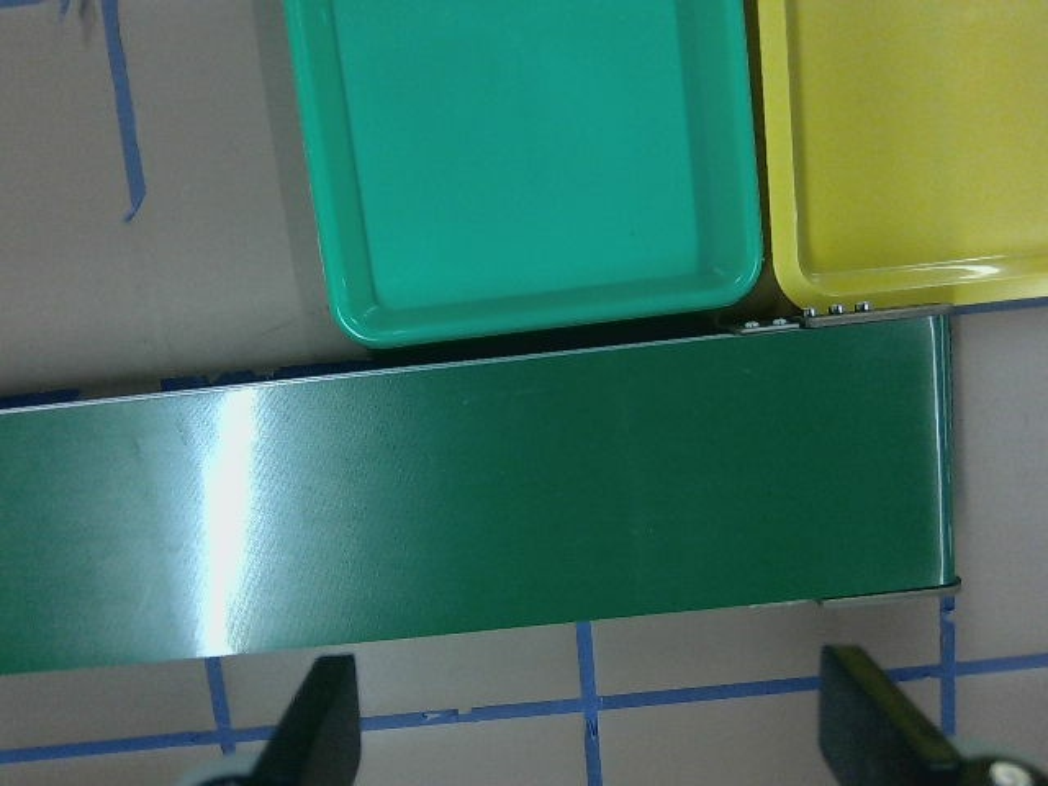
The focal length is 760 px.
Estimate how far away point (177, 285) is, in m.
0.468
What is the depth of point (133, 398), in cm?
40.8
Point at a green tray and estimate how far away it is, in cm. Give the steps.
Position in the image: (529, 164)
Opposite edges: (311, 175), (752, 140)
Span in the image = sqrt((752 - 311)**2 + (175 - 140)**2) = 442 px
True span ~ 25.0 cm
Depth = focal length * true span / span in the image = 760 * 25.0 / 442 = 43.0 cm
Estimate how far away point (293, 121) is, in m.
0.454
